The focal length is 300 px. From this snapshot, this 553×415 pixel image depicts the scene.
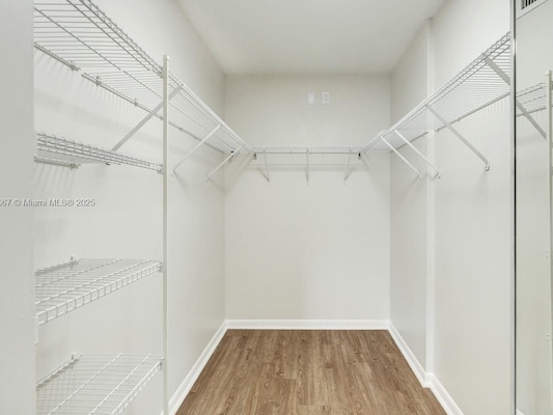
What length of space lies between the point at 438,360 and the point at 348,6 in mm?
2388

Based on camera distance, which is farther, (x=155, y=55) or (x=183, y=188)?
(x=183, y=188)

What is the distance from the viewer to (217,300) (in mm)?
2847

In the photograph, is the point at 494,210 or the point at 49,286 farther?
the point at 494,210

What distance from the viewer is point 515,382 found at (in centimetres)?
88

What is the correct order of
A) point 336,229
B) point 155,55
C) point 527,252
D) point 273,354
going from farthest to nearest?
point 336,229 > point 273,354 > point 155,55 > point 527,252

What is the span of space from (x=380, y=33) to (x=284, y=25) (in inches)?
28.3

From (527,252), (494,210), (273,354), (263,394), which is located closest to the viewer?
(527,252)

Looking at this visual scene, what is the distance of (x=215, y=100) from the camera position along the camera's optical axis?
2727mm

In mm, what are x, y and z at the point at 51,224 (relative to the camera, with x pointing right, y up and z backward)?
(-723, -54, -1032)

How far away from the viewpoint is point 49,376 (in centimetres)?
102

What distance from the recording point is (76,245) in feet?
3.73

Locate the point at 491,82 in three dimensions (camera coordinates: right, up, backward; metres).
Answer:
(0.95, 0.55, -1.26)

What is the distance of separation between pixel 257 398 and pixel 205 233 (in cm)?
123

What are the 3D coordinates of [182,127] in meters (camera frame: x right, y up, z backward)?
(-0.62, 0.54, -2.05)

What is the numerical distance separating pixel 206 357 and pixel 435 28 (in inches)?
117

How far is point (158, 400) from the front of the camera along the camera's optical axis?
5.60 ft

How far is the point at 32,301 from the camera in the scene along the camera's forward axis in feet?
1.60

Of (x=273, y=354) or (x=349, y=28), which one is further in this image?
(x=273, y=354)

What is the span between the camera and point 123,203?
1422 mm

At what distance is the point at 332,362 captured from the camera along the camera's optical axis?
2.38 metres

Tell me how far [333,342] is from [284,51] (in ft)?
8.46

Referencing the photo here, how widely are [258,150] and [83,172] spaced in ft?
5.74
